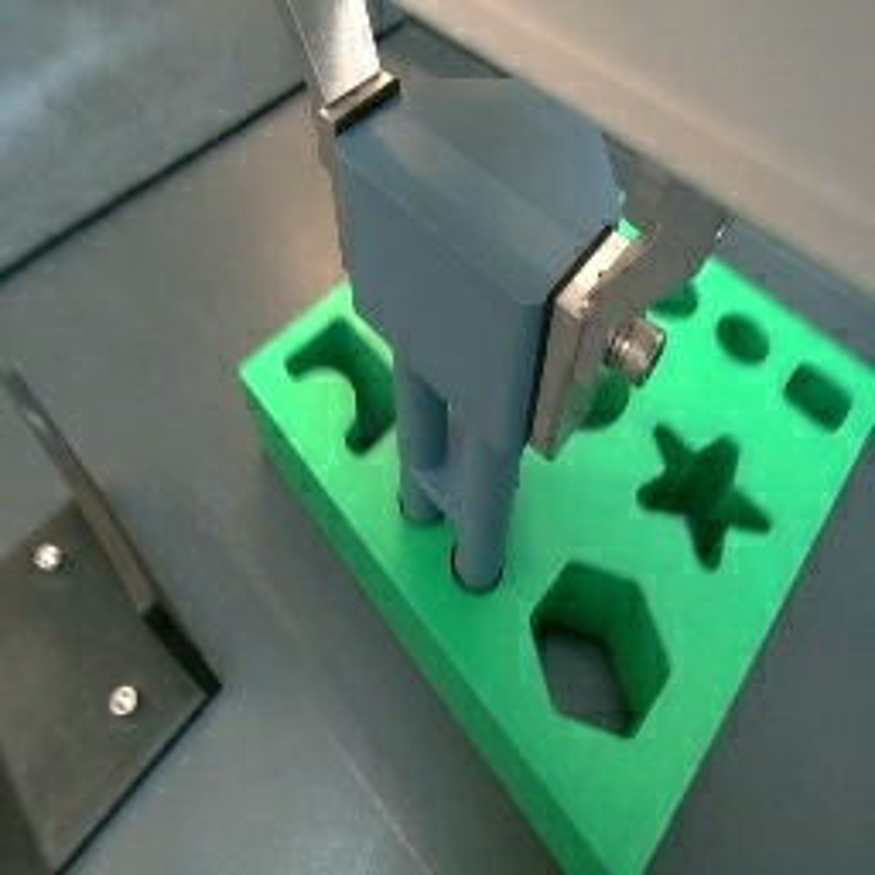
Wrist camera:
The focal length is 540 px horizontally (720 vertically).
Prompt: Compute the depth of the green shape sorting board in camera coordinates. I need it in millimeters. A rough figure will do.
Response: 222 millimeters

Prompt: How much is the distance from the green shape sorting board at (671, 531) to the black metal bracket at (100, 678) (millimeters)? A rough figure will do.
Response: 259 millimeters

